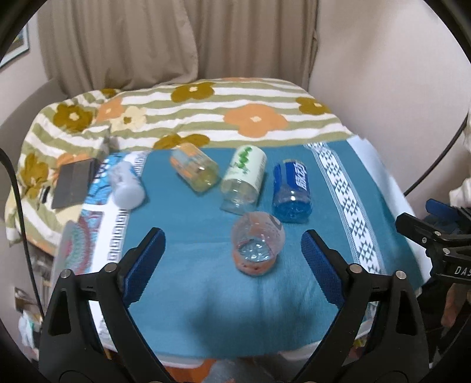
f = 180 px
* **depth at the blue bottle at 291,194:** 25.3 cm
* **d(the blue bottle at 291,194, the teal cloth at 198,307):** 20.9 cm
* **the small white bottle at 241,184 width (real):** 5.8 cm
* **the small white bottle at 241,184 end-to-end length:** 12.0 cm
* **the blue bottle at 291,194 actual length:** 10.4 cm
